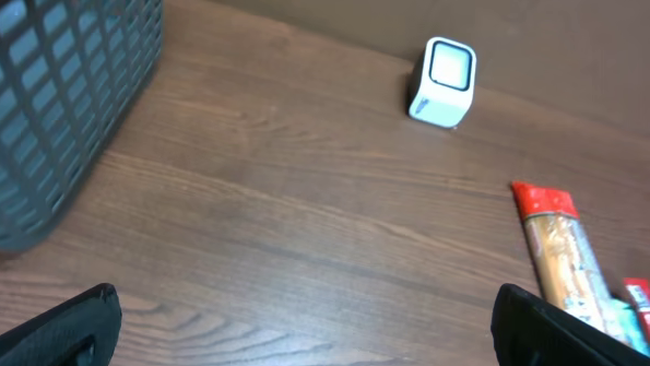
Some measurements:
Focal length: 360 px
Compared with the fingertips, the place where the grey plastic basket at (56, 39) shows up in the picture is higher.
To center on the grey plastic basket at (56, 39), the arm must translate left.
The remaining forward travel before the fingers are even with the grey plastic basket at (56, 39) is 207 mm.
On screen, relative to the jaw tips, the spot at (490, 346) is lower.
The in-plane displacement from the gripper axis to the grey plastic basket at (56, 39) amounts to 182 mm to the left and 50 mm up.
